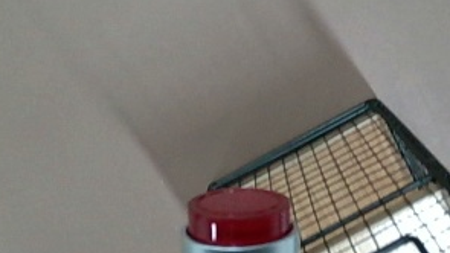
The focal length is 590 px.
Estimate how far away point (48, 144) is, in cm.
46.1
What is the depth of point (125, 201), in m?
0.483
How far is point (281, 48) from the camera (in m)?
0.453
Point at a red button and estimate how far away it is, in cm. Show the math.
Position in the image: (229, 217)
Edge pixels: (189, 217), (290, 217)
Size in pixels = 290 − 189 = 101 px
True size ≈ 2.2 cm
Depth = focal length × true size / size in pixels = 590 × 2.2 / 101 = 12.9 cm
